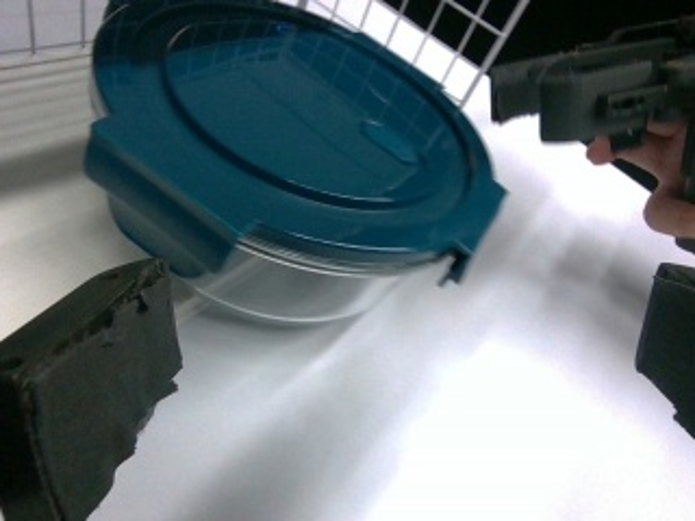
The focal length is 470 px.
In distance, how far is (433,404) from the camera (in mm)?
204

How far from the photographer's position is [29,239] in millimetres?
171

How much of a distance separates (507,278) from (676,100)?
0.139 meters

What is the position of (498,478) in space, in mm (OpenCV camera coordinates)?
(63, 90, 192)

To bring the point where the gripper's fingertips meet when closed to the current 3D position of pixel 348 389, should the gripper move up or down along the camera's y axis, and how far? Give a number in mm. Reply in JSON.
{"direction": "down", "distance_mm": 47}

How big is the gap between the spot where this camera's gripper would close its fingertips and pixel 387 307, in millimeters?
122

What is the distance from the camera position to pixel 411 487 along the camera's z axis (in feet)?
0.579

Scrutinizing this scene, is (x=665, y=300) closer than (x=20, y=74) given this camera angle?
Yes

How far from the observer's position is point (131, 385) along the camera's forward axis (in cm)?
7.0

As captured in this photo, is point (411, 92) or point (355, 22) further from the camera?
point (355, 22)

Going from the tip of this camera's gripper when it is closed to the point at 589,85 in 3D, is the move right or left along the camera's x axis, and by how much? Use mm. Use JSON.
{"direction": "right", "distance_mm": 72}

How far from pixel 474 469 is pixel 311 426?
0.071 m

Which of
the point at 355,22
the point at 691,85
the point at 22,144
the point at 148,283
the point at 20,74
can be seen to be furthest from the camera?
the point at 355,22

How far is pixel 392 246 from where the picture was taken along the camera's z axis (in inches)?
6.05

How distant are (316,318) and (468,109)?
29.4 centimetres

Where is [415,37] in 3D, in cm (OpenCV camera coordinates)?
(7.1, -23.2, 48.5)

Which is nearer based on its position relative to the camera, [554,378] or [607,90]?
[607,90]

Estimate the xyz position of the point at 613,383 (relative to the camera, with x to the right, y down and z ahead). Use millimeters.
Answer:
(149, 69, 257)

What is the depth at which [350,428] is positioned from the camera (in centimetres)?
18.3

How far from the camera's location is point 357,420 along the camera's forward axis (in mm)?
187

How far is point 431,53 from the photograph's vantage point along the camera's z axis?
47.2 cm

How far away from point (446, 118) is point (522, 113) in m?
0.034

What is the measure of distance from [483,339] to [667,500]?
11.2cm

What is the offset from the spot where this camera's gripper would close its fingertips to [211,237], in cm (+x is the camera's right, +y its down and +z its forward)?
(-5.3, -1.3, 2.5)

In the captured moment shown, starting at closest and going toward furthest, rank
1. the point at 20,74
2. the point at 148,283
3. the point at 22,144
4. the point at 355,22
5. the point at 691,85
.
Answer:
the point at 148,283
the point at 691,85
the point at 22,144
the point at 20,74
the point at 355,22

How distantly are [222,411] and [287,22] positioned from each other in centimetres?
16.9

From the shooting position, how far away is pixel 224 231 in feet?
0.440
